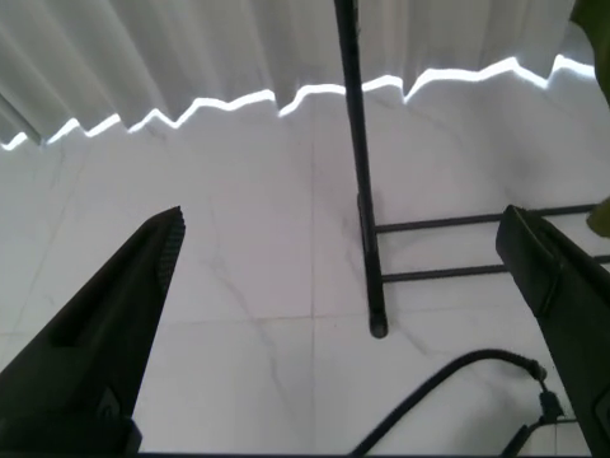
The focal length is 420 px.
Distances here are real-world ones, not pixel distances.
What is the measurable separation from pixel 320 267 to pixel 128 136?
0.866 meters

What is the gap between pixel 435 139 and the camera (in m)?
1.224

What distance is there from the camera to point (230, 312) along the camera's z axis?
1.017 metres

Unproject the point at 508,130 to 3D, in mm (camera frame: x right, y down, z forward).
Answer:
(595, -287, 1198)

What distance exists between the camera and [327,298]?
999 mm

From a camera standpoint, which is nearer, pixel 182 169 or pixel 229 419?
pixel 229 419

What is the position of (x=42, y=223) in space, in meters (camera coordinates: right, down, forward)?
(-0.810, -0.018, 1.274)

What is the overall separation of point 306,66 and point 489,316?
94.3 centimetres

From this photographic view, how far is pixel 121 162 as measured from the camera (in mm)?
1372

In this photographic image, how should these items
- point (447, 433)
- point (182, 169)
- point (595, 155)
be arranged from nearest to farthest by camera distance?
point (447, 433), point (595, 155), point (182, 169)

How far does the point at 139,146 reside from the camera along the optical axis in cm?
140.4

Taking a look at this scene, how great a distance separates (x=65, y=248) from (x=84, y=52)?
0.587m

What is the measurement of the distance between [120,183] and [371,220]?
85.9 centimetres

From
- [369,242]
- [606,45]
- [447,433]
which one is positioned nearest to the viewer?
[606,45]

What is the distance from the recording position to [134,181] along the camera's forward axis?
1.317 meters

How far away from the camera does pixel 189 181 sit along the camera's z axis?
4.214ft

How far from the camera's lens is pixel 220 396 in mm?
907

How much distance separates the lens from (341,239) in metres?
1.083

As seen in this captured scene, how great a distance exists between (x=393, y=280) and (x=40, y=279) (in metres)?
0.968

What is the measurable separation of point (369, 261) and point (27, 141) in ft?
4.325

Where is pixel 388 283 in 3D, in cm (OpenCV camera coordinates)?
(20.1, 13.0, 99.5)

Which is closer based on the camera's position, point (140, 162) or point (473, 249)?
point (473, 249)

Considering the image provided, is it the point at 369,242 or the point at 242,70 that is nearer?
the point at 369,242
